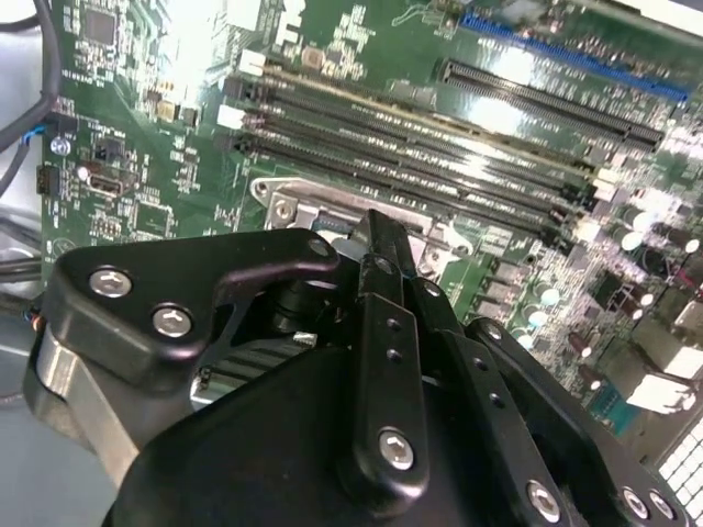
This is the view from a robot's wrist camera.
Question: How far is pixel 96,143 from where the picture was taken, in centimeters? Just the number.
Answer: 18.2

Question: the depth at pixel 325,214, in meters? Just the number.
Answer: 0.191

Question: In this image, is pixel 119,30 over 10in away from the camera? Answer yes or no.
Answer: No

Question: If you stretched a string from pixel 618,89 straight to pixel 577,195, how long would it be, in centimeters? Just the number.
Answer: 4.4

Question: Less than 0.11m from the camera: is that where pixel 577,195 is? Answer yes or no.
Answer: No

